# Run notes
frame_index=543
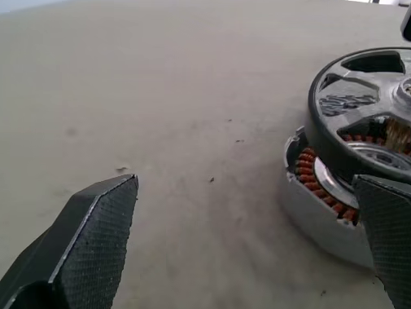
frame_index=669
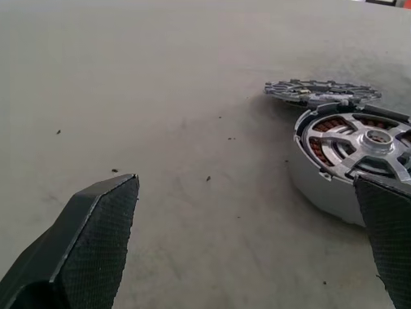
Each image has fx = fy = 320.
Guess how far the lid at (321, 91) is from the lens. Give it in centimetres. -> approx. 24.5 centimeters
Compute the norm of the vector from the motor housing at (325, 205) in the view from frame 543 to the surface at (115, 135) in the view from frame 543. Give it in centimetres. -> approx. 14.7 centimeters
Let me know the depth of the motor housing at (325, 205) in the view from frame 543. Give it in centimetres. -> approx. 12.2 centimeters
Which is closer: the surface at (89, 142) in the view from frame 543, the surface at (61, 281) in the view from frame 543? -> the surface at (61, 281) in the view from frame 543
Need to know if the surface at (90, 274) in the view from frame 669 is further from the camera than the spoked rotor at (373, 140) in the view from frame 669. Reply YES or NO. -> NO
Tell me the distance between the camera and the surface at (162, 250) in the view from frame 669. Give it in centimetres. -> approx. 14.6 centimeters
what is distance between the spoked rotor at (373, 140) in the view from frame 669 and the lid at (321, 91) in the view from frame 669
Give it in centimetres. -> approx. 8.5 centimeters
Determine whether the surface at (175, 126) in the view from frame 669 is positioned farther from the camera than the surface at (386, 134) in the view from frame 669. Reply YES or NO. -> YES
